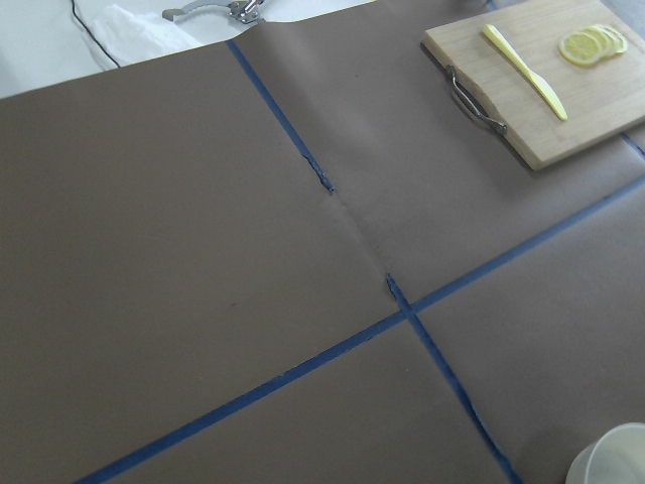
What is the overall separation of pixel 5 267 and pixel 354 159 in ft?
1.085

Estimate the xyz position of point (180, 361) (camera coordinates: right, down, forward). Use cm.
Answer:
(-11.2, 9.2, 36.8)

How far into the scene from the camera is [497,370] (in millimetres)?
422

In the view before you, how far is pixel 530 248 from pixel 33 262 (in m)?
0.467

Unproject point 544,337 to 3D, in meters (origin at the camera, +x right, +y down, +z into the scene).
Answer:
(0.212, 0.088, 0.448)

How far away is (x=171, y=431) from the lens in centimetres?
34.4

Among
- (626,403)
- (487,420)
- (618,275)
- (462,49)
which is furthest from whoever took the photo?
(462,49)

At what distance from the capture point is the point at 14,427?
324mm

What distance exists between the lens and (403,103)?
55.1cm

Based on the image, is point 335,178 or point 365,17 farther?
point 365,17

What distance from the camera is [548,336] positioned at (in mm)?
450

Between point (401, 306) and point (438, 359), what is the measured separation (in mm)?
57

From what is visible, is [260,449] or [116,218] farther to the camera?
[116,218]

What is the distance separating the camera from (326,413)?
37.3 centimetres

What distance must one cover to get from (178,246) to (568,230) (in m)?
0.412

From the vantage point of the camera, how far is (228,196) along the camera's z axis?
445mm

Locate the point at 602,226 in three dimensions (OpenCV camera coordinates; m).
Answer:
(0.317, -0.021, 0.531)

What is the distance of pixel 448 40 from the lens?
0.584 m

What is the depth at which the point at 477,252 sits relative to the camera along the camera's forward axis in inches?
18.76

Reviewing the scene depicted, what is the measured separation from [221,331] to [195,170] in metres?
0.160

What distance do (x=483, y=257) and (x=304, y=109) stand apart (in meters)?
0.247

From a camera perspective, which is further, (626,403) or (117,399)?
(626,403)

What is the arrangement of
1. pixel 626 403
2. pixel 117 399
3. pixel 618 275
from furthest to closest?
pixel 618 275, pixel 626 403, pixel 117 399
